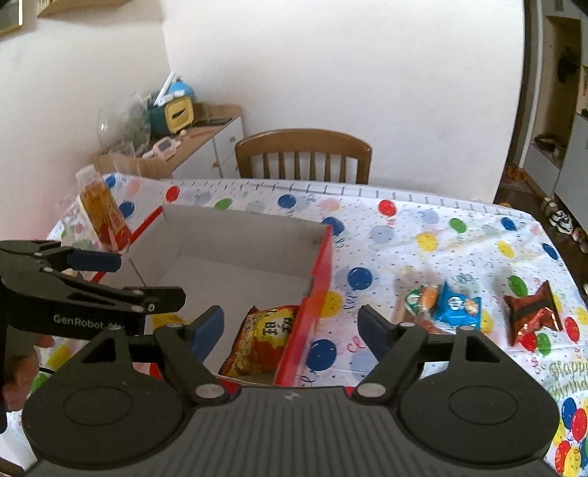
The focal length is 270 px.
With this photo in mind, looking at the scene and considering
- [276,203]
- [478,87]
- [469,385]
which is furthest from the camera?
[478,87]

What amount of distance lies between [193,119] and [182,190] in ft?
2.052

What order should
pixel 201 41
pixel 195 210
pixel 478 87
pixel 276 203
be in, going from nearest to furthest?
pixel 195 210 < pixel 276 203 < pixel 478 87 < pixel 201 41

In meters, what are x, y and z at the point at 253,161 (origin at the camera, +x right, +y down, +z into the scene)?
(-0.131, -0.289, 0.912)

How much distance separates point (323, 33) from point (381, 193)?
76.4cm

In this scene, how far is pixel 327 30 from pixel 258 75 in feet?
1.152

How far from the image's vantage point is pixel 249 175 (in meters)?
0.916

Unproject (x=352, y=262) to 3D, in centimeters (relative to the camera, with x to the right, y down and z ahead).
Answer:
(9.6, 2.7, 42.3)

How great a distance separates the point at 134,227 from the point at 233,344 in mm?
403

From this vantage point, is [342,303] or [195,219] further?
[195,219]

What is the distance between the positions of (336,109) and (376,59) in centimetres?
28.3

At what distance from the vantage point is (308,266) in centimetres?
38.6

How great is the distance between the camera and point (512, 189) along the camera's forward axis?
1903mm

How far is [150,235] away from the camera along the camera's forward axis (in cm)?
38.4

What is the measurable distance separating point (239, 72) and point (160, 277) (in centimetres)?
98.9

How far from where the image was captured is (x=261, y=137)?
2.726 ft

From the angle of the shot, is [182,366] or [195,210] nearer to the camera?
[182,366]

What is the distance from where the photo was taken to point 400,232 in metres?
0.470

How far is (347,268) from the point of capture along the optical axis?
0.415m

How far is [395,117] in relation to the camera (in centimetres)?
100.5

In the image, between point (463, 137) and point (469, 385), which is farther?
point (463, 137)

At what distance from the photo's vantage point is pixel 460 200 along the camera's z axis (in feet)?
1.749

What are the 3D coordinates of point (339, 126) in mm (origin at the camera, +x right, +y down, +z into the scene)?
(209, -510, 1092)
